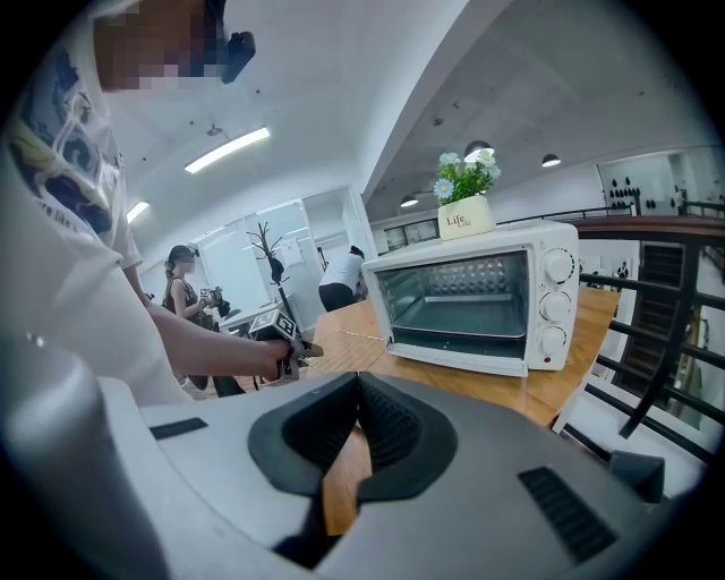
From the viewpoint of this photo, pixel 433,361 is 0.36 meters away.
By my estimate, pixel 257,324 is 0.35 meters from the camera.
The estimated distance from pixel 312,286 to pixel 257,324 is 2.86 meters.
Of pixel 297,314 and pixel 370,318, the one sitting further away is pixel 297,314.
